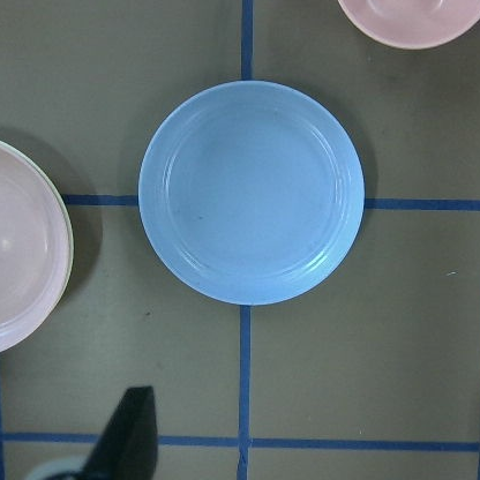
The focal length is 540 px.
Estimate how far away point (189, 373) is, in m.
0.53
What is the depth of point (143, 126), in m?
0.49
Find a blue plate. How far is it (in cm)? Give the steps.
Position in the image: (252, 188)
Endpoints: (172, 113), (330, 272)
Apparent size = sqrt((330 - 172)^2 + (272 - 113)^2) = 224 px
True size ≈ 20.2 cm
Depth = focal length * true size / apparent size = 540 * 20.2 / 224 = 48.7 cm
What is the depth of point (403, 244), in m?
0.51
